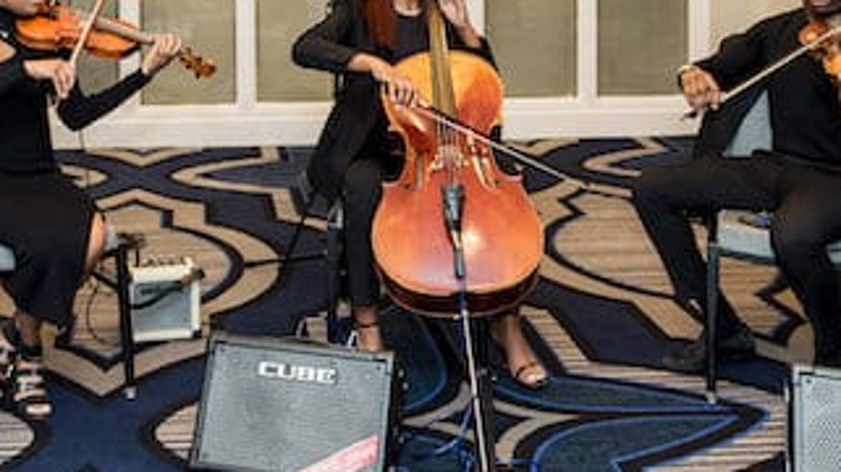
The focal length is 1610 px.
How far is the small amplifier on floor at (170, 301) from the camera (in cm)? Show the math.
Edges: (166, 260), (166, 342)
Real size ≈ 21.7 cm
Size in pixels = 342 - 260 = 82 px
Depth = focal length × real size / size in pixels = 1610 × 21.7 / 82 = 426.1 cm
